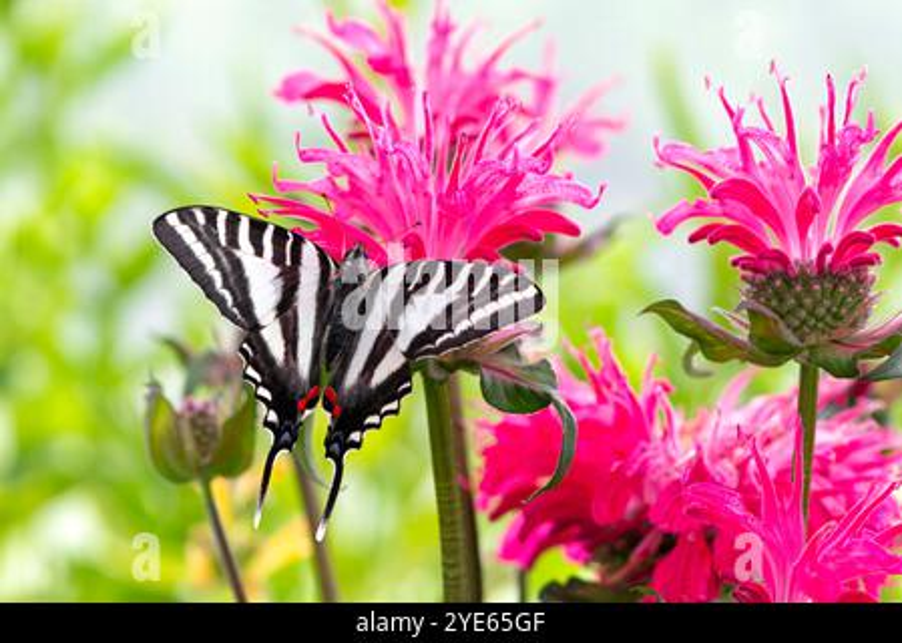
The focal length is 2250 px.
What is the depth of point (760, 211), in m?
0.401
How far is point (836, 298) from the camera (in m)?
0.398
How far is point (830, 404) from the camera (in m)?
0.463
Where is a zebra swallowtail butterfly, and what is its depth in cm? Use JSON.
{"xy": [334, 322], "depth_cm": 40.3}
